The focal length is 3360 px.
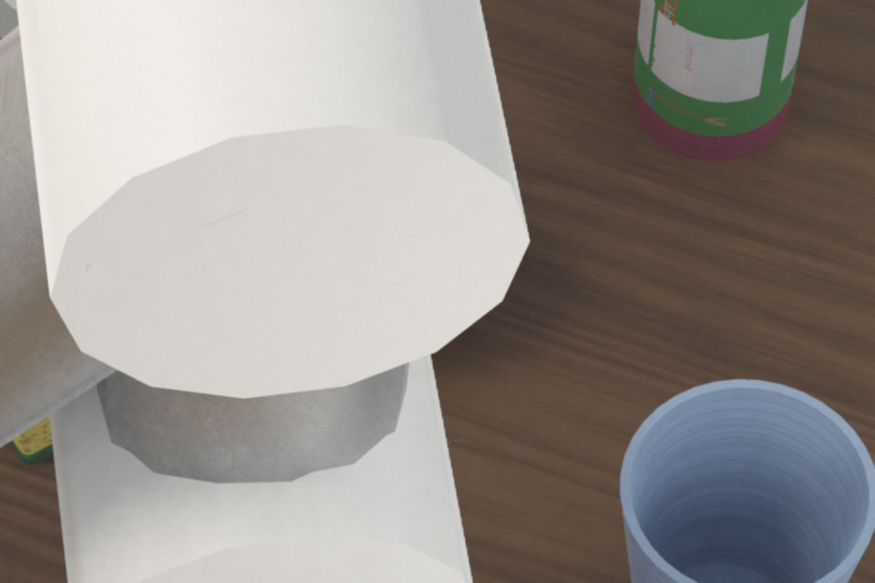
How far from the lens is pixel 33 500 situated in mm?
1098

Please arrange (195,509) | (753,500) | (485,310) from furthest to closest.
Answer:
(753,500)
(195,509)
(485,310)

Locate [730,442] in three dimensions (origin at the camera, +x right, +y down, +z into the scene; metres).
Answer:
(0.090, 0.047, 1.036)

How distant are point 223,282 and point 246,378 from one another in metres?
0.041

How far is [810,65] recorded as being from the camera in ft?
3.939

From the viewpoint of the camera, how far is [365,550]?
0.839 meters

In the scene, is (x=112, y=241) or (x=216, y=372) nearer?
(x=112, y=241)

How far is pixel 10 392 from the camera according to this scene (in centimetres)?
80.6

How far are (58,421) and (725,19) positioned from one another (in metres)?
0.318

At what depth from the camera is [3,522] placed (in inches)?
43.06

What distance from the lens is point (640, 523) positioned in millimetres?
1030

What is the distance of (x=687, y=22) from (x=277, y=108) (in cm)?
44.8

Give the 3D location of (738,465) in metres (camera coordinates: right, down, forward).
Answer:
(0.094, 0.054, 1.045)

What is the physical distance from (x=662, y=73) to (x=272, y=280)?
1.442 feet

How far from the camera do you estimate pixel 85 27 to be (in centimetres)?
72.0

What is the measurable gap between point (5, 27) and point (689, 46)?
24.6cm

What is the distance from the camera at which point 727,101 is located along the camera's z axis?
1147 millimetres

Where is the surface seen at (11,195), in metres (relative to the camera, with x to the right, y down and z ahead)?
(-0.096, -0.022, 0.760)

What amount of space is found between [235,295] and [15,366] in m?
0.085

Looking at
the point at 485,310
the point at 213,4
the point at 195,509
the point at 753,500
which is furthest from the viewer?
the point at 753,500

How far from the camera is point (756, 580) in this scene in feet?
3.548

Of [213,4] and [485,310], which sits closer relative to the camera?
[213,4]
